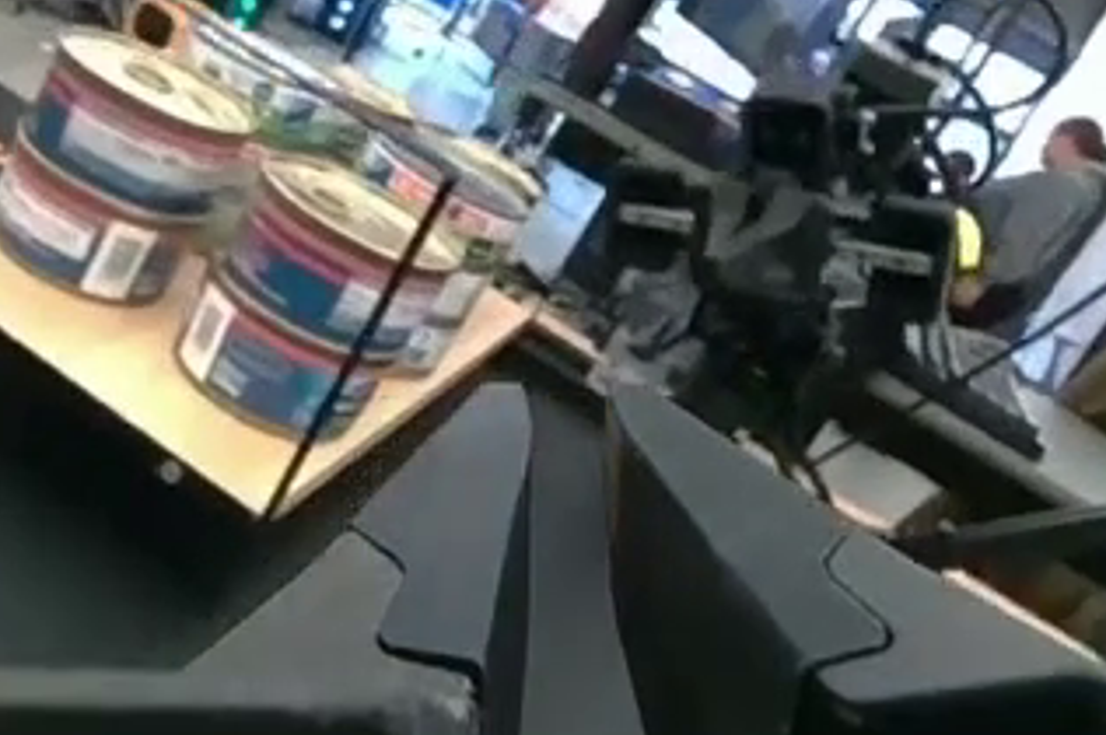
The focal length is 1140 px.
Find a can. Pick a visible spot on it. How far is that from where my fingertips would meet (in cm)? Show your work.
Where the fingertips would meet: at (551, 450), depth: about 11.0 cm
Can: at (138, 131), depth: about 42.1 cm
Ahead = object depth - fingertip depth = 42.1 - 11.0 = 31.1 cm
Right of the fingertips: about -12.4 cm
Down from the fingertips: about -6.4 cm
Straight-line distance = sqrt(ahead^2 + right^2 + down^2) = sqrt(31.1^2 + (-12.4)^2 + (-6.4)^2) = 34.1 cm
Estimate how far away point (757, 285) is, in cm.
57.1
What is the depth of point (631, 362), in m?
0.820
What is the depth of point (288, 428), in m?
0.415
